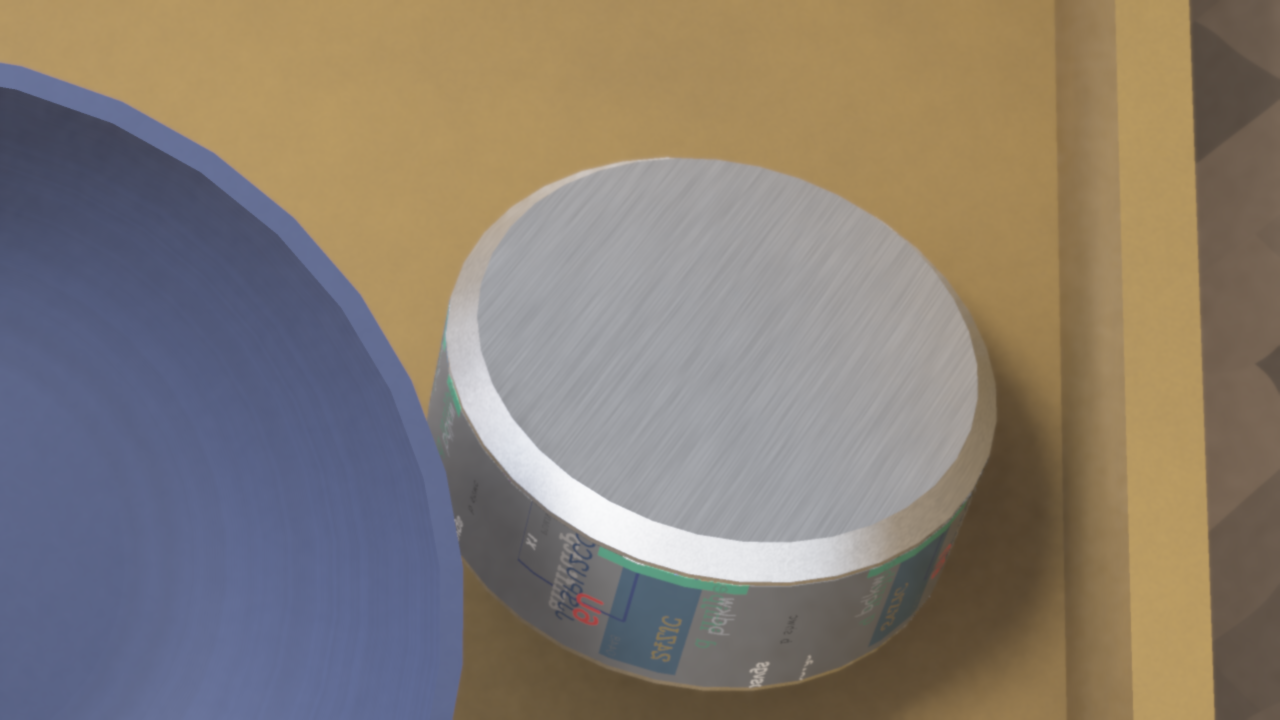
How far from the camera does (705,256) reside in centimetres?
48.6

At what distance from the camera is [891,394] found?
0.474 m

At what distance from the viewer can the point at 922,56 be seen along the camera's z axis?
0.547 m

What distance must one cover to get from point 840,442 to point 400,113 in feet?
0.387

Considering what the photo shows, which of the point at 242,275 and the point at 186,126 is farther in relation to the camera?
the point at 186,126

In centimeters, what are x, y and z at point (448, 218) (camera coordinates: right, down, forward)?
(-3.2, -2.4, 53.5)

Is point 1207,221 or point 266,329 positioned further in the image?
point 1207,221

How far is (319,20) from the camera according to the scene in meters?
0.550

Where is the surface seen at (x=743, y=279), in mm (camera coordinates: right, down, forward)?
(16, -12, 485)

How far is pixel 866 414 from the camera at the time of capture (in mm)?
471

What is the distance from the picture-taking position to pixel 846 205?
499mm

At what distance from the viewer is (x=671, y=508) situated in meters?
0.452

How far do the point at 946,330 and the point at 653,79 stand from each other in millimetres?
87

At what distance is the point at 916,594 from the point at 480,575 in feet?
0.217

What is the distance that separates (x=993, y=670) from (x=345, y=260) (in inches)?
5.05

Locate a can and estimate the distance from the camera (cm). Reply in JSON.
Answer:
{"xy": [708, 422], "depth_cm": 46.4}

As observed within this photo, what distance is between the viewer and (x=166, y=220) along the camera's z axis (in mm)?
415

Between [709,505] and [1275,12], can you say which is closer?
[709,505]
